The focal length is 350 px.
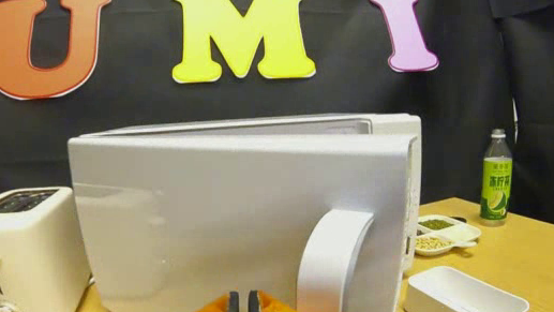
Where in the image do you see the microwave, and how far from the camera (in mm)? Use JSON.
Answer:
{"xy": [255, 219], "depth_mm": 164}

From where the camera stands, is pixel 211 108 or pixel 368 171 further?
pixel 211 108

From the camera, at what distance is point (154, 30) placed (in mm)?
682

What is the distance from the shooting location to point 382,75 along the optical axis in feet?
2.69

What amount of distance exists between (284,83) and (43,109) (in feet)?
1.78

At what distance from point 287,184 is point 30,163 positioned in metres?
0.67

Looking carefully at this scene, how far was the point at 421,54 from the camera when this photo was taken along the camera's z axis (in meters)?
0.85

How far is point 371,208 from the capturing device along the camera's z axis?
137 mm

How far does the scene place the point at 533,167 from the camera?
871 millimetres

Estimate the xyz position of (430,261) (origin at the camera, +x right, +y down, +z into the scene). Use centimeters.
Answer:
(23.8, 18.3, 46.8)

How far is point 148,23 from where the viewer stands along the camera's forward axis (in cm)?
67.6

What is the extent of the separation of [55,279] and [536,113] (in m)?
1.22

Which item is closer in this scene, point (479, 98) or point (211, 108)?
point (211, 108)

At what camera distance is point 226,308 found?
0.425 ft

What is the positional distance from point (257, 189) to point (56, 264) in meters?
0.29

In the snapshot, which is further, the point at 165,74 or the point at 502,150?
the point at 165,74

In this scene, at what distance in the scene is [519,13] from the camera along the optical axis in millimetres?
810

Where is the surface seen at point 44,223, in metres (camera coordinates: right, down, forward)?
(-0.240, 0.082, 0.291)
